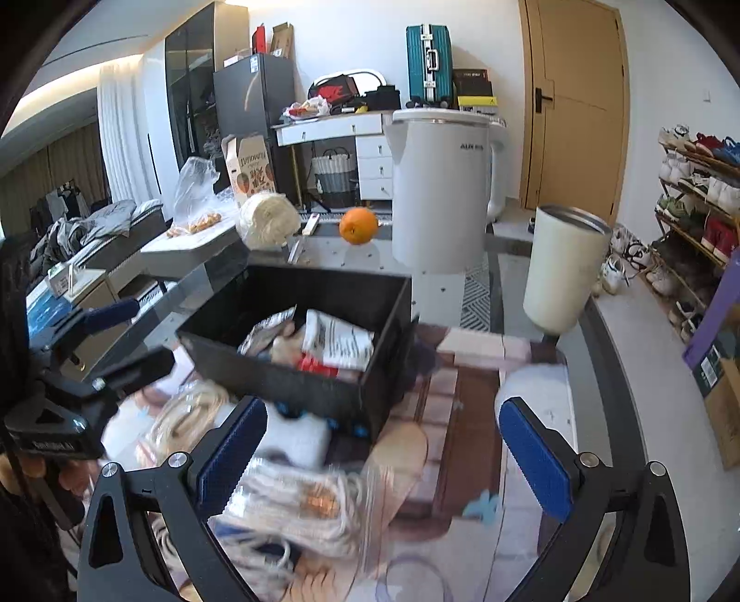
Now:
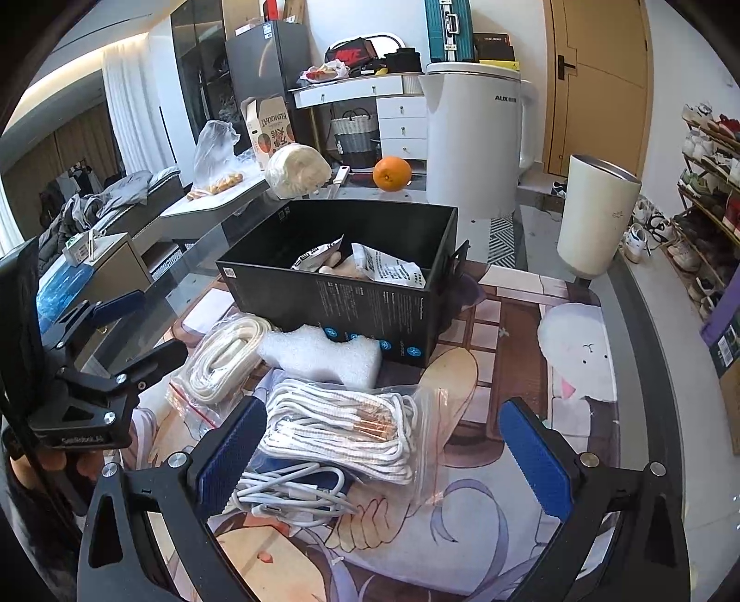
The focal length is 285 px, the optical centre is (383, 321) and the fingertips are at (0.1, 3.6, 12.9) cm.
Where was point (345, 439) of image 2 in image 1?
[292, 515]
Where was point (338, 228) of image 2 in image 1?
[295, 294]
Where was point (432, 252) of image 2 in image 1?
[381, 327]
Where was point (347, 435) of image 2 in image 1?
[294, 512]
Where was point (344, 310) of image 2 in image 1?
[294, 388]
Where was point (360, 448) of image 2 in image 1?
[305, 524]
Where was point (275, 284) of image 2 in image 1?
[228, 359]
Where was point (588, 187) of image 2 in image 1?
[555, 241]
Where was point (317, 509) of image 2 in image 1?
[267, 576]
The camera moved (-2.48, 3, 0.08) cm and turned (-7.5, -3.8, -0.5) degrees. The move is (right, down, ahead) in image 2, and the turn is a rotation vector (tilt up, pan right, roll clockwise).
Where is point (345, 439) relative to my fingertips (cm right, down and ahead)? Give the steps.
In image 1: (292, 515)
Lens distortion: too large to triangulate
Estimated depth ≈ 15.1 cm
Right of the camera ≈ -2.2 cm
Down from the camera ≈ 6.7 cm
From the fingertips = (right, down, depth) − fingertips = (-2.2, 6.7, 15.1) − (0.1, 3.6, 12.9) = (-2.3, 3.1, 2.2) cm
Between the fingers? no
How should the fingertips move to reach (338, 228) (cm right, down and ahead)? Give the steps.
In image 1: (295, 294)
Lens distortion: too large to triangulate
Estimated depth ≈ 27.7 cm
Right of the camera ≈ -4.6 cm
Down from the camera ≈ -9.5 cm
From the fingertips = (right, down, depth) − fingertips = (-4.6, -9.5, 27.7) − (0.1, 3.6, 12.9) = (-4.7, -13.1, 14.8) cm
Between the fingers? no
